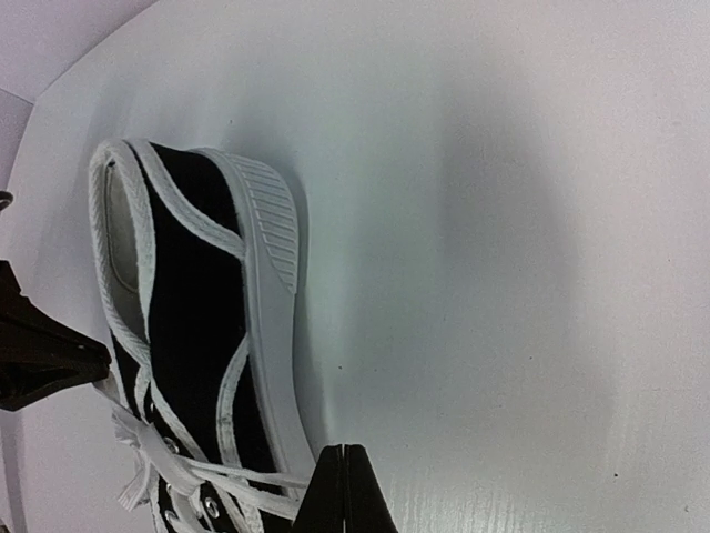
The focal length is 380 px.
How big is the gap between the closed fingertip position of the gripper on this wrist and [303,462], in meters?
0.044

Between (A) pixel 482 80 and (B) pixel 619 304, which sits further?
(A) pixel 482 80

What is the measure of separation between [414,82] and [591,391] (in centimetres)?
15.6

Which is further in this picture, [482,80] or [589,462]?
[482,80]

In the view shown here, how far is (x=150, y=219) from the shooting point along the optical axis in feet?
0.366

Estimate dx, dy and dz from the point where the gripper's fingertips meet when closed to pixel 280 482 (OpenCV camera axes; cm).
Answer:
(-2.1, 1.6, 1.4)

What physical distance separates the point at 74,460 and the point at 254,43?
0.353 m

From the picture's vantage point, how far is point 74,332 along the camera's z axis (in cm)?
15.2

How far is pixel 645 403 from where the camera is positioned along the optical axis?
4.14 inches

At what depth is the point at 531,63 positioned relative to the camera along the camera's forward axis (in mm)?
146

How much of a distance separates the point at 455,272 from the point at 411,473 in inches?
3.26

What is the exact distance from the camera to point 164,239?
114 millimetres

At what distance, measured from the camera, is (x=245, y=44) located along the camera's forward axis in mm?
228

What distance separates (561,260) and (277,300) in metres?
0.111

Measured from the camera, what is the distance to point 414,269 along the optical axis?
15.2cm

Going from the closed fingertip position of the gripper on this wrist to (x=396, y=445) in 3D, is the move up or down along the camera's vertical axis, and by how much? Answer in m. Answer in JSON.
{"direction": "down", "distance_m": 0.020}

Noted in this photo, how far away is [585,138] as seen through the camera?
13.1 cm

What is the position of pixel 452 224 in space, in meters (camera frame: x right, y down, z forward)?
(0.042, -0.017, 0.149)

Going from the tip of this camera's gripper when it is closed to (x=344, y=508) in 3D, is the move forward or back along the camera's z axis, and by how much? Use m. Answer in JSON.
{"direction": "back", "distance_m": 0.028}

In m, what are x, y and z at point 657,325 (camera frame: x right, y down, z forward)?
(0.116, 0.022, 0.109)

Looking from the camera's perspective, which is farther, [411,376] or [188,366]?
[411,376]

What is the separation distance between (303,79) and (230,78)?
0.063m

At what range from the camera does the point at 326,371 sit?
159 mm

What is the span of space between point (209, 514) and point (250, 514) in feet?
0.069

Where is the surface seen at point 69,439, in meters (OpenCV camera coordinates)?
(-0.235, 0.145, 0.240)
